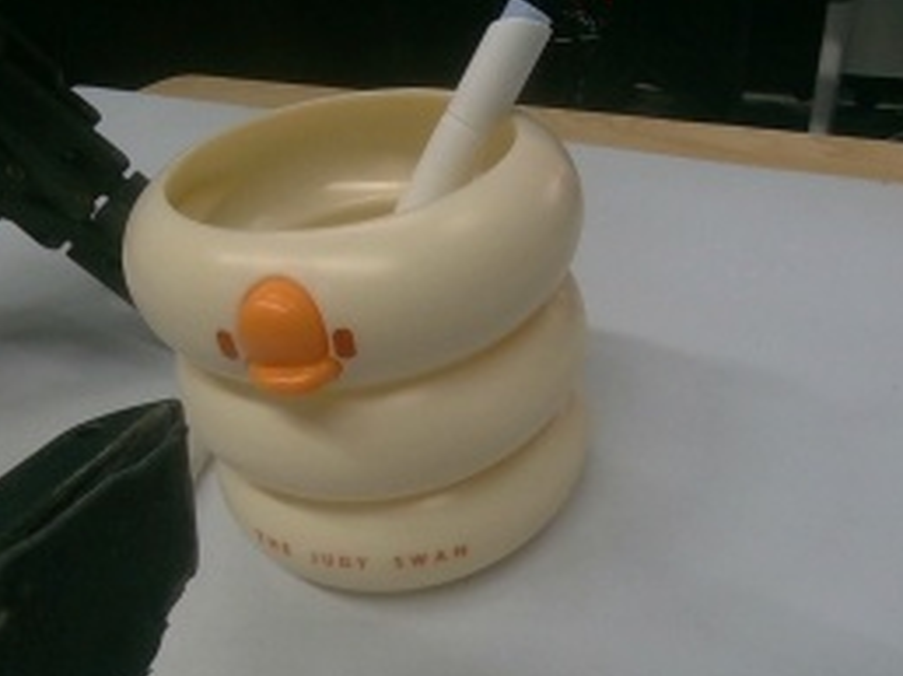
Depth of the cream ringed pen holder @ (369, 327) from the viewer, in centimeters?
13.8 centimeters.
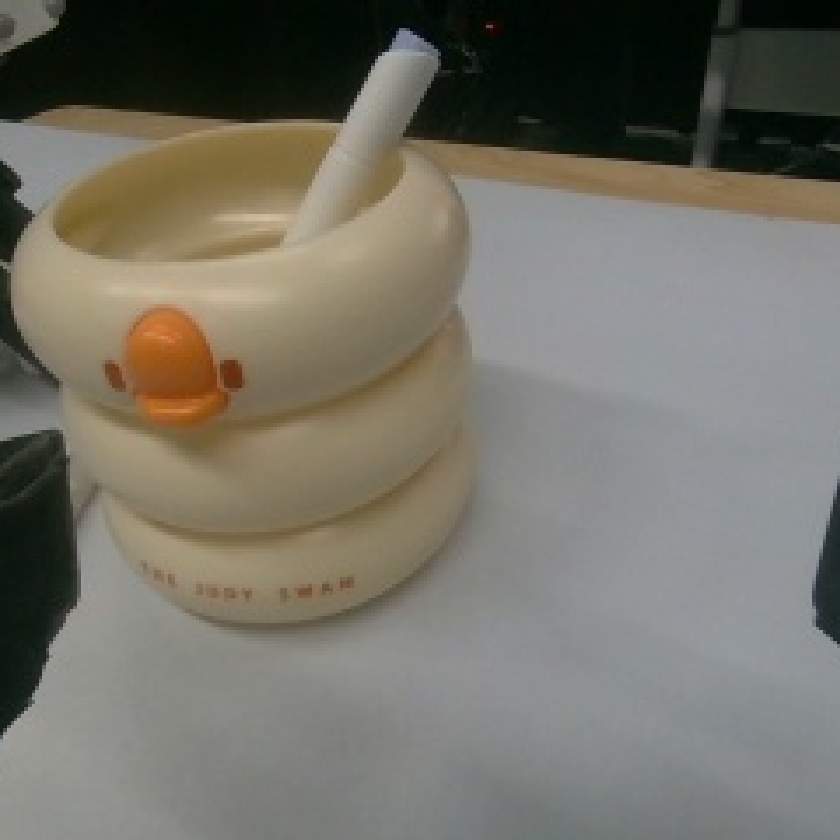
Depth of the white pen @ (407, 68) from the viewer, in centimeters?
16.3 centimeters.
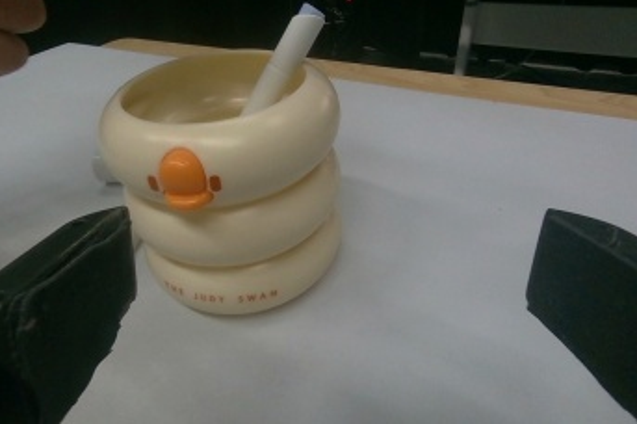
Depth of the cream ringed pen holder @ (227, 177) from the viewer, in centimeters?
13.9 centimeters.
